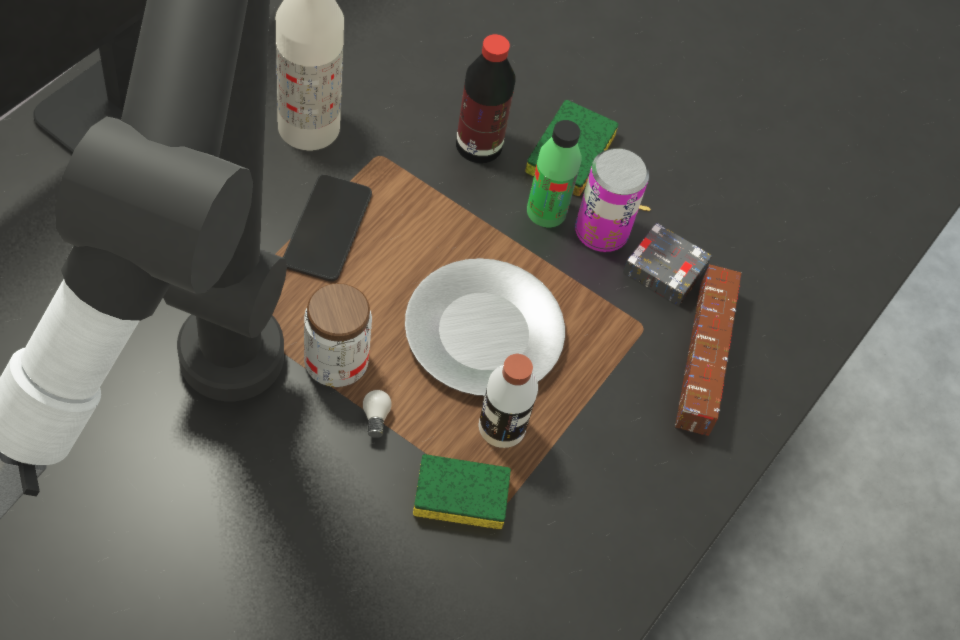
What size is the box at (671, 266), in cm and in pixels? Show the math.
Actual size: about 8.0 cm
Edge pixels: (638, 246), (696, 281)
Size in the image = sqrt((696 - 638)^2 + (281 - 246)^2) = 68 px
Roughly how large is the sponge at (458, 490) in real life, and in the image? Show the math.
Actual size: about 9.5 cm
Edge pixels: (417, 484), (507, 498)
Size in the image = sqrt((507 - 417)^2 + (498 - 484)^2) = 91 px
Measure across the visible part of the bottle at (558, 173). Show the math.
Actual size: about 4.7 cm
Edge pixels: (536, 168), (576, 178)
Size in the image = sqrt((576 - 536)^2 + (178 - 168)^2) = 41 px
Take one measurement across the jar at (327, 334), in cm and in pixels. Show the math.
Actual size: about 6.9 cm
Edge pixels: (304, 334), (370, 334)
Size in the image = 370 - 304 = 66 px
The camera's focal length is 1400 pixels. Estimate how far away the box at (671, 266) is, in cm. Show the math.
Distance = focal length * actual size / size in the image = 1400 * 8.0 / 68 = 164.7 cm
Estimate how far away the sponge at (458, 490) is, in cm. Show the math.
Distance = focal length * actual size / size in the image = 1400 * 9.5 / 91 = 146.2 cm
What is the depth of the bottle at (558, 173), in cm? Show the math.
Distance = focal length * actual size / size in the image = 1400 * 4.7 / 41 = 160.5 cm
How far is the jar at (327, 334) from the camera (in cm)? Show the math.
Distance = focal length * actual size / size in the image = 1400 * 6.9 / 66 = 146.4 cm
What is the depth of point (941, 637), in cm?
220.1
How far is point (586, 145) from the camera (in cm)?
171.8
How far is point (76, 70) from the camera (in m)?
1.725
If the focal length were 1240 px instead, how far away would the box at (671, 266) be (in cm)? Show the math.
Distance = focal length * actual size / size in the image = 1240 * 8.0 / 68 = 145.9 cm
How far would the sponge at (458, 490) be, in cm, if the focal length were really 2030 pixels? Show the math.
Distance = focal length * actual size / size in the image = 2030 * 9.5 / 91 = 211.9 cm
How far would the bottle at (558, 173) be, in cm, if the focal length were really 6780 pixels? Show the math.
Distance = focal length * actual size / size in the image = 6780 * 4.7 / 41 = 777.2 cm
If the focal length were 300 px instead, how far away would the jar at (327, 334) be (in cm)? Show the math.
Distance = focal length * actual size / size in the image = 300 * 6.9 / 66 = 31.4 cm
